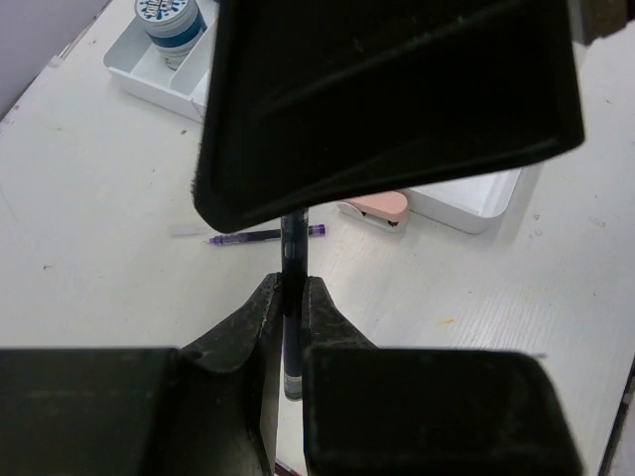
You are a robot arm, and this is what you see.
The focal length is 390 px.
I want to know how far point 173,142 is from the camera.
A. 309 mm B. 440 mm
B
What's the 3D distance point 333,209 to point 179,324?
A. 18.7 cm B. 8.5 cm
A
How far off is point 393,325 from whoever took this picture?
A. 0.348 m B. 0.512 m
A
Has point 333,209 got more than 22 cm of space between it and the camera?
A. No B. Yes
B
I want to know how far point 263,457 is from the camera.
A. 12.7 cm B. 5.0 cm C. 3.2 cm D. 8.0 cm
D
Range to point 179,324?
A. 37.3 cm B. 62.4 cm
A
